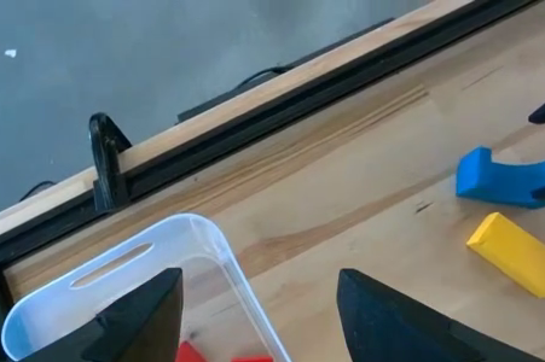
Prompt: Keeping the gripper still, would the small blue block at <498, 182> need to go left to be in line with it? Write 1 for yes and 0 for no.
Response: 1

Prompt: To close up the space between the gripper and the small yellow block at <503, 243>, which way should the gripper move sideways?
Response: right

Prompt: Vertical direction only, in the image: which way is the small blue block at <498, 182> from the small yellow block at <503, 243>, up or down?
Response: up

